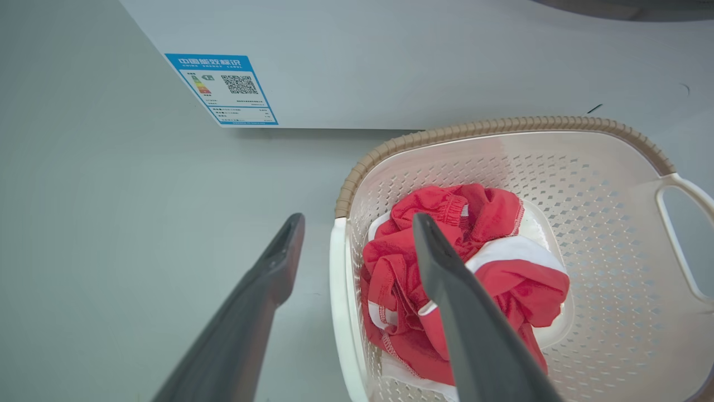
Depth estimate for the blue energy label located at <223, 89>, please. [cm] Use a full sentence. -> From the viewpoint of this photo, the blue energy label located at <223, 89> is 27.4 centimeters away.
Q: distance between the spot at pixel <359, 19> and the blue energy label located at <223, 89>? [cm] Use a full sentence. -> distance from the spot at pixel <359, 19> to the blue energy label located at <223, 89> is roughly 15.8 centimeters
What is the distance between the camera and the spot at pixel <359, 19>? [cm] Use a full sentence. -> Relative to the camera, the spot at pixel <359, 19> sits at a depth of 20.1 centimeters.
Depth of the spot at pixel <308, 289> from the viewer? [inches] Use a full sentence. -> The spot at pixel <308, 289> has a depth from the camera of 12.9 inches.
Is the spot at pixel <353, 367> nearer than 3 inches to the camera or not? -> No.
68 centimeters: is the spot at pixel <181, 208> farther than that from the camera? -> No.
